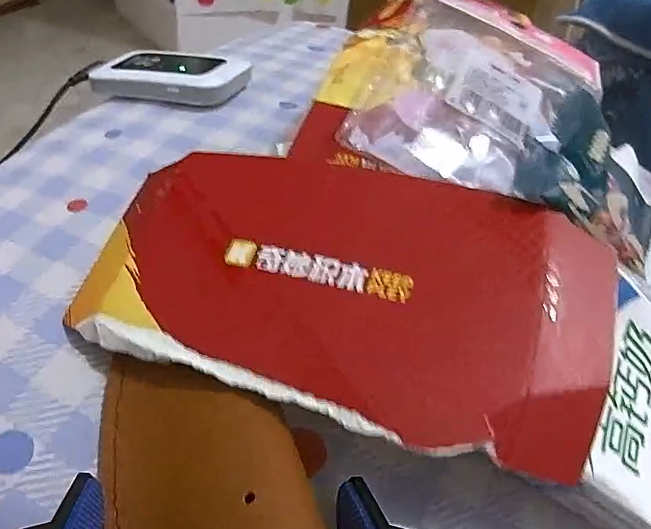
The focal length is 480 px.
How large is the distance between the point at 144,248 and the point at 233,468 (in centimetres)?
7.6

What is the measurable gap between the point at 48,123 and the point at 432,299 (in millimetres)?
1264

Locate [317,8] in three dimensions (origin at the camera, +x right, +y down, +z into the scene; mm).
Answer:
(20, -888, 1502)

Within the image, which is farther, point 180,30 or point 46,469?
point 180,30

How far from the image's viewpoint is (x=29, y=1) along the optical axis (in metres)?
2.263

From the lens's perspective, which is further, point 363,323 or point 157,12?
point 157,12

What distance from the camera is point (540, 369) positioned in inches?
4.26

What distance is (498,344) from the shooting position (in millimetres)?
112

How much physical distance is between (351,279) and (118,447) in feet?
0.251

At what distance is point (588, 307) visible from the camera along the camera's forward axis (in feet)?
0.382

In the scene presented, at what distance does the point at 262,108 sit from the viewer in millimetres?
280

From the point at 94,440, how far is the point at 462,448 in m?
0.099

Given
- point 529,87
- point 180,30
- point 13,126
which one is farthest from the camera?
point 180,30

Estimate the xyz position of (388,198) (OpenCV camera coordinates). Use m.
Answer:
(0.019, -0.020, 0.142)

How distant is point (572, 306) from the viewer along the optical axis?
116 mm

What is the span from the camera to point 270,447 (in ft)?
0.356

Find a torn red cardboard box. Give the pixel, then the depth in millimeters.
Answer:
(370, 314), 121 millimeters

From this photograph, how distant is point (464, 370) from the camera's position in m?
0.110
